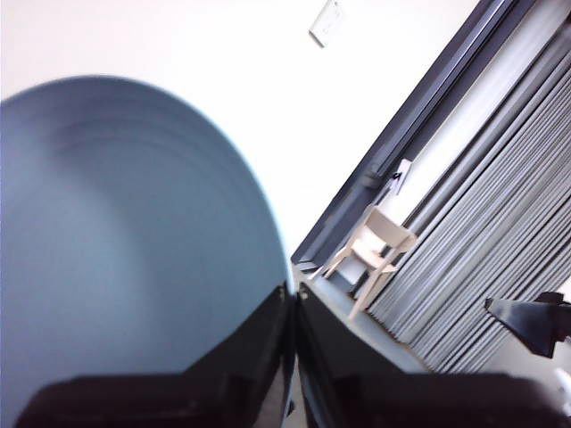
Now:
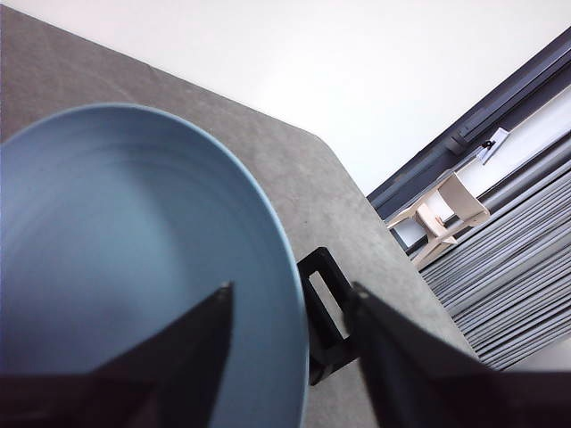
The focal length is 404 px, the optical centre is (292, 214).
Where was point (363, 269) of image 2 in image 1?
hidden
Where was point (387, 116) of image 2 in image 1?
[290, 176]
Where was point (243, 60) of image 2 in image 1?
hidden
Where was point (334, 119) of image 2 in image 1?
hidden
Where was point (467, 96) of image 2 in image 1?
[358, 144]
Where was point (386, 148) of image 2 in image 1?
[299, 203]
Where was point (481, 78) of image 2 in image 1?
[364, 127]
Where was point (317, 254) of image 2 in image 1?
hidden
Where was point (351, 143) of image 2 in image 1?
hidden
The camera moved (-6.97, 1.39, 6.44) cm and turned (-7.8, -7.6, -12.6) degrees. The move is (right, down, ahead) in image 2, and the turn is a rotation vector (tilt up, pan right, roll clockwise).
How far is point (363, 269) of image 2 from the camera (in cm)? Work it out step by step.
Same point in image 1: hidden, so can't triangulate
Estimated depth ≈ 69.9 cm
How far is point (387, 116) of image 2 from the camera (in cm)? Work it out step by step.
Same point in image 1: (290, 176)
Lens distortion: small
Without the rotation = (290, 176) rotated by (7.8, 7.6, 12.6) degrees = (359, 126)
Parallax in x = 359 − 387 = -28 px
Pixels from centre = 359 − 292 = 67 px
Depth = (focal length × move right − pixels from centre × move ahead) ÷ parallax = (404 × (-6.97) − 67 × 6.44) ÷ (-28) = (-2815.88 − 431.48) ÷ (-28) = -3247.36 ÷ (-28) = 116.0 cm
